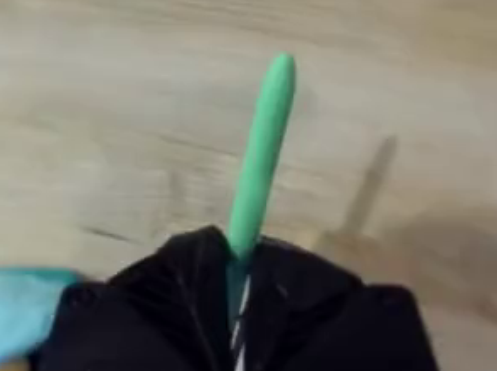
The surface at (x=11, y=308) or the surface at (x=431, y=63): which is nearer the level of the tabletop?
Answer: The one that's lower is the surface at (x=431, y=63).
